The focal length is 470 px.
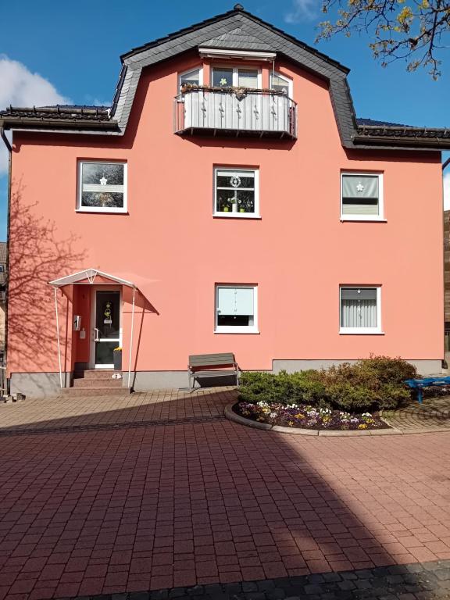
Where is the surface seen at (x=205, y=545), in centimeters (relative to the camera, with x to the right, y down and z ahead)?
(-16, 204, 389)

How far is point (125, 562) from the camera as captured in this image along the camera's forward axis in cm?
364

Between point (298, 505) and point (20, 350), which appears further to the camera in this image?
point (20, 350)

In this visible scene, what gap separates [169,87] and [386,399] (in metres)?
9.28

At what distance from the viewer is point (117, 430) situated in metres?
7.87

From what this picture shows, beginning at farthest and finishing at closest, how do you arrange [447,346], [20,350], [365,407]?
[447,346] → [20,350] → [365,407]

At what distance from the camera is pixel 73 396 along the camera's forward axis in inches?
441

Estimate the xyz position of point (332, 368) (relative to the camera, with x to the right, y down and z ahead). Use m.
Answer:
(2.22, 1.41, 9.67)

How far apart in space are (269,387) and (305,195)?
5845mm

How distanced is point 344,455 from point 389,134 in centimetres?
940

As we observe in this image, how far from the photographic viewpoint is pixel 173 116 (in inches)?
477

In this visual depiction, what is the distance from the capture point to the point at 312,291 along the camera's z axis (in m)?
12.4

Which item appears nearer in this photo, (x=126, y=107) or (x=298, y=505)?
(x=298, y=505)

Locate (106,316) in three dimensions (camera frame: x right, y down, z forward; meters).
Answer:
(-3.14, 0.43, 12.44)

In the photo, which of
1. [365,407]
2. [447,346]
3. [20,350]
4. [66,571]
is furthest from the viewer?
[447,346]

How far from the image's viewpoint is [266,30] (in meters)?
12.3

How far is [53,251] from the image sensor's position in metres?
11.6

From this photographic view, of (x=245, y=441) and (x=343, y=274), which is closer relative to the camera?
(x=245, y=441)

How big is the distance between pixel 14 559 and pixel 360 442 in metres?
4.91

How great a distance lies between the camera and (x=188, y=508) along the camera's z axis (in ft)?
15.2

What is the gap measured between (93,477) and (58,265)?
7.24 meters

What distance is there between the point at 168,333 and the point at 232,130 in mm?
5423

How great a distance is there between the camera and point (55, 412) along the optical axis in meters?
9.43
